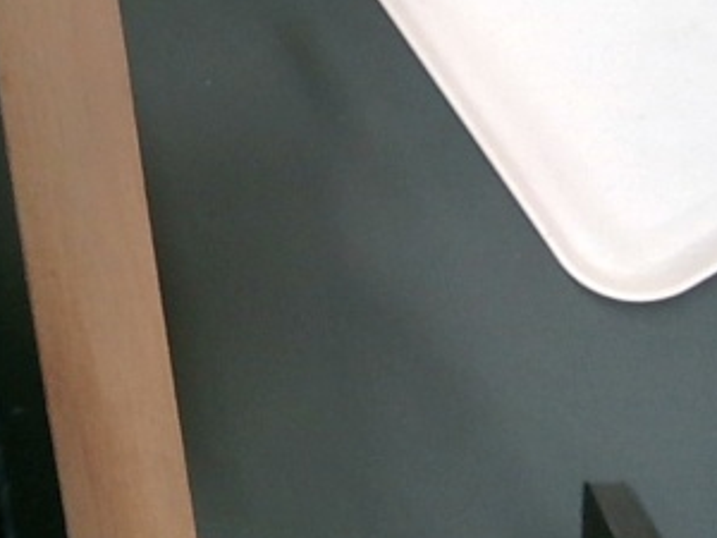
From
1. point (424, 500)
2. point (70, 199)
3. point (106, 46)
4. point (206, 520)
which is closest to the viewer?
point (70, 199)

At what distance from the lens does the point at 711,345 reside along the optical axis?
362 mm

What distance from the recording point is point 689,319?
0.362 m

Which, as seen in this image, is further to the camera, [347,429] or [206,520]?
[206,520]

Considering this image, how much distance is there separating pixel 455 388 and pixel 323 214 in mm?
93

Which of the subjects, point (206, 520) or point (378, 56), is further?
point (206, 520)

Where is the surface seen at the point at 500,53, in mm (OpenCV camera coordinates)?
(56, -84, 354)

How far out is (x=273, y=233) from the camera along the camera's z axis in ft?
1.326

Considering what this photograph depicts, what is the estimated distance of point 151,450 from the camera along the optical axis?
0.727 feet

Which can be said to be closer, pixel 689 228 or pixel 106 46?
pixel 106 46

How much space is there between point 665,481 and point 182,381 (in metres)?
0.216

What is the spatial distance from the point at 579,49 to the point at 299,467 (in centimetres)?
22.2

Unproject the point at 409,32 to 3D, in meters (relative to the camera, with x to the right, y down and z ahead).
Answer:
(0.020, -0.095, 0.361)

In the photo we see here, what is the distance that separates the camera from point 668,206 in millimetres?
351

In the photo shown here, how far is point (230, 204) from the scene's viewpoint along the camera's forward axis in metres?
0.407

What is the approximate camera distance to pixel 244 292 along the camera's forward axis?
41.6cm

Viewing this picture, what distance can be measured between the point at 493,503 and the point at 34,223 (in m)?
0.274

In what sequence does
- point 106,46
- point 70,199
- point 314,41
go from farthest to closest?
1. point 314,41
2. point 106,46
3. point 70,199

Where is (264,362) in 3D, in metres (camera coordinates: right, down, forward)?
(-0.042, 0.041, 0.421)

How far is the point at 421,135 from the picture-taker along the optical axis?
37.4 cm

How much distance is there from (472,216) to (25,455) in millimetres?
274

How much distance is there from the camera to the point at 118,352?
21.2cm
